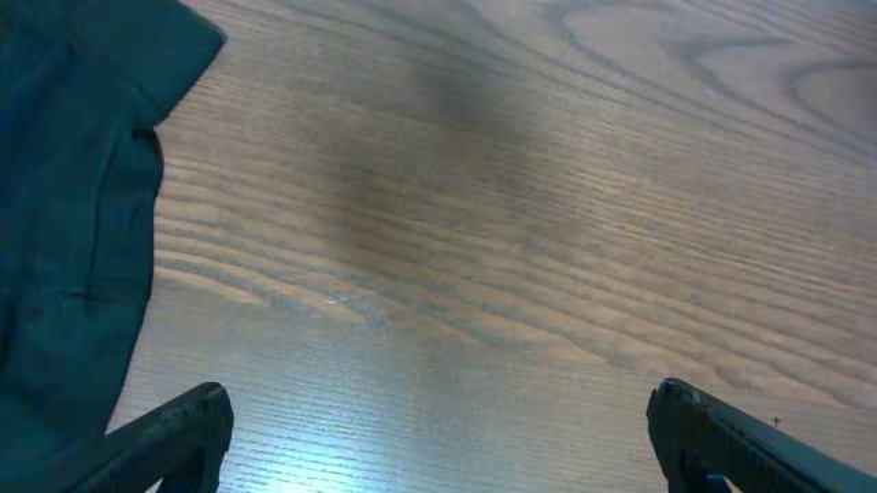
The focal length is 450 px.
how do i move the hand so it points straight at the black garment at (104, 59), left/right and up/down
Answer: Left: 216 mm, then up: 56 mm
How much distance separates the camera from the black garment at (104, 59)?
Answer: About 282 mm
